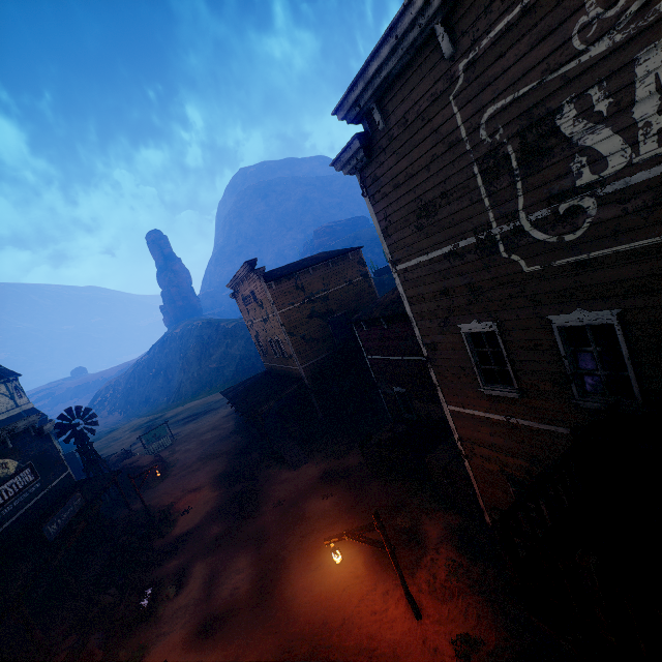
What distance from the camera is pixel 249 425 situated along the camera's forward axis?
1084 inches

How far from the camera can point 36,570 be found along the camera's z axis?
12.2 metres

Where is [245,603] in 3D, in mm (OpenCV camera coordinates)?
(-3053, 9753, 11844)

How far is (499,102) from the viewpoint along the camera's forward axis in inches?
198

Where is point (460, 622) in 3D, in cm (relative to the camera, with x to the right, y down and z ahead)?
(336, 753, 856)

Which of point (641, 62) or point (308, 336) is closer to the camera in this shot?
point (641, 62)

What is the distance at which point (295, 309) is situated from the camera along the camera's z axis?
73.8ft

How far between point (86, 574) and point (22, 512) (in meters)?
4.20

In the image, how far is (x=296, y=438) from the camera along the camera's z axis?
22000 mm

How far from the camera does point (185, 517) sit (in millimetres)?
19469

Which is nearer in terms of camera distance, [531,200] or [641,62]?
[641,62]

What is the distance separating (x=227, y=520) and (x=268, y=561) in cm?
503

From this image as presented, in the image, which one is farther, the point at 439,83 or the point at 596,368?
the point at 596,368

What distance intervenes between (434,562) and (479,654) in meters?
2.71

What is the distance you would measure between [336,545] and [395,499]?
9.89 ft

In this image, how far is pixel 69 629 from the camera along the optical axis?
12.9 m

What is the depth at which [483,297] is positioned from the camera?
6.64 metres

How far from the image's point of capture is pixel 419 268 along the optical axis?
25.7ft

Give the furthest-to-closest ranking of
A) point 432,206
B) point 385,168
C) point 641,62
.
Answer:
point 385,168, point 432,206, point 641,62

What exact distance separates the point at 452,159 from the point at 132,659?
702 inches

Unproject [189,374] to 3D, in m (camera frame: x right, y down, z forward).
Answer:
(-28.15, 8.77, 66.00)

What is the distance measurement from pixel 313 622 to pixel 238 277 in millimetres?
21266

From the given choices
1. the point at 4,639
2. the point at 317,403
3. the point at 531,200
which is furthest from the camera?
the point at 317,403
